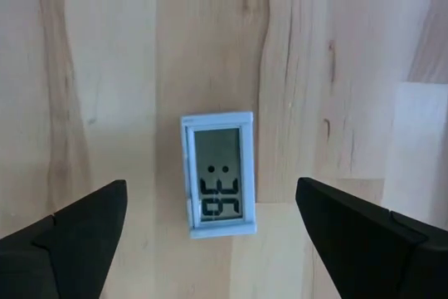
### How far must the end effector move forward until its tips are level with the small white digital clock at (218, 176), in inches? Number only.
1.0

